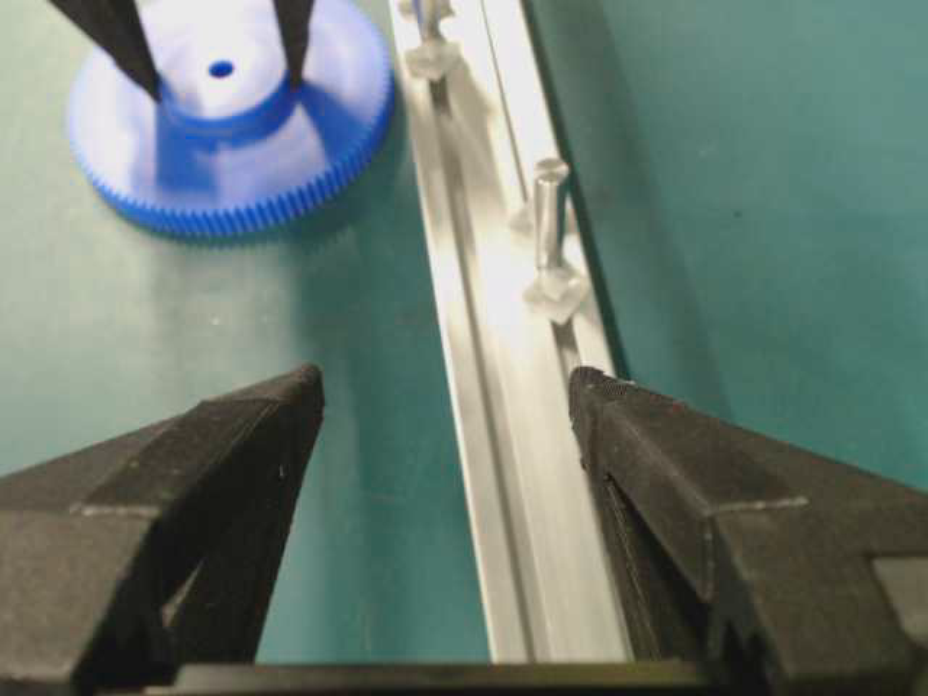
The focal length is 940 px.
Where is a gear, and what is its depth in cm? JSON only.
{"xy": [173, 181], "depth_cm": 41.0}
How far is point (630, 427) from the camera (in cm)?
12.7
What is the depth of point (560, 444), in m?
0.339
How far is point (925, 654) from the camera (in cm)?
8.0
